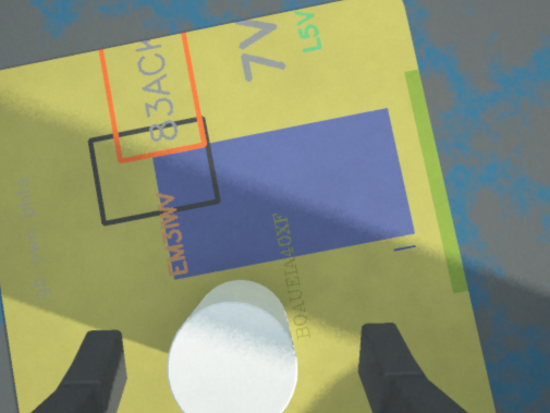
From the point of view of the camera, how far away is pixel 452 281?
0.25m

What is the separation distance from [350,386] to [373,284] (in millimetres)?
54

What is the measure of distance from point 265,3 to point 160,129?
0.09 meters

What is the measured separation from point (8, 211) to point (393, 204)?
21.0 cm

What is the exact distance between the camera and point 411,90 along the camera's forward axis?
0.25 metres

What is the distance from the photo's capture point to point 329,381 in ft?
0.81

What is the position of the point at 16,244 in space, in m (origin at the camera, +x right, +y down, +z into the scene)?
(-0.141, 0.021, 0.245)

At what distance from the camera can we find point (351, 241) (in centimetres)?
24.9

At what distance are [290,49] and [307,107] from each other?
3.4cm

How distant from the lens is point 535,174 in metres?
0.25

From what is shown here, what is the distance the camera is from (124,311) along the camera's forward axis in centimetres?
24.6

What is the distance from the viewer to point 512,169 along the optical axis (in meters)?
0.25

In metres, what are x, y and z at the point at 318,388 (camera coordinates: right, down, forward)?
(0.022, 0.095, 0.247)

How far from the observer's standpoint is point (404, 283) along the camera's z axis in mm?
249

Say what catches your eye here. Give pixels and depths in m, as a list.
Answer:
- cylinder (233, 360): 0.179 m
